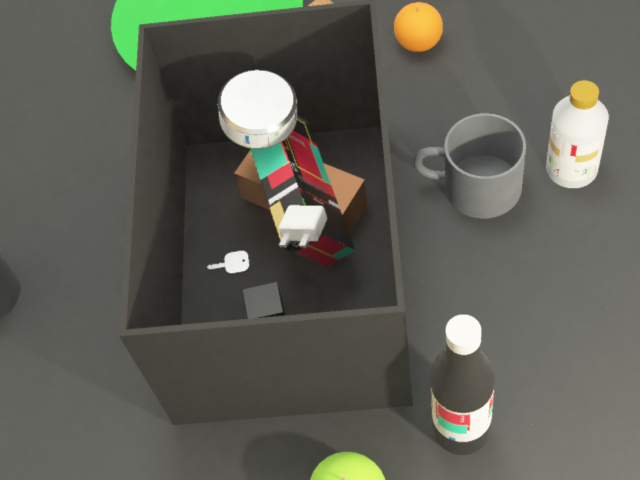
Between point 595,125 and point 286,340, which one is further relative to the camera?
point 595,125

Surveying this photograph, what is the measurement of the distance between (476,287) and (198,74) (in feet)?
1.320

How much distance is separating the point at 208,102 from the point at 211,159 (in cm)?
8.5

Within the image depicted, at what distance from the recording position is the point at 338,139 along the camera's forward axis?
1.316m

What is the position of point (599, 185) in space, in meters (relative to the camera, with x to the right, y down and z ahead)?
(0.330, -0.064, 1.244)

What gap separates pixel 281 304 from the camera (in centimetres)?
116.0

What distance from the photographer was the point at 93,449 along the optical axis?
114.0cm

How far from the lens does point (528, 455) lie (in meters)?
1.085

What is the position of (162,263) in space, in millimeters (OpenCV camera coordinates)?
(-170, 25, 1135)

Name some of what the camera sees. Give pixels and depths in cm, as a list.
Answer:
- cube [263,301]: 116.3 cm
- box [303,185]: 113.8 cm

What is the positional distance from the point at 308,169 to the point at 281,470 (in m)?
0.328

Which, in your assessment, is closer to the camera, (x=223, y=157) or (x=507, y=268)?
(x=507, y=268)

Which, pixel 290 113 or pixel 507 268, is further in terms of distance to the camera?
pixel 507 268

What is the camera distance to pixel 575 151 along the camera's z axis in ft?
3.885

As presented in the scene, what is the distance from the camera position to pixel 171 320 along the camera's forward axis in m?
1.154

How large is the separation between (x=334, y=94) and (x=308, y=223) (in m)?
0.250

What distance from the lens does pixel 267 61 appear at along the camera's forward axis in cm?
120.7

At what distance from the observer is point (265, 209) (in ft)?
4.178
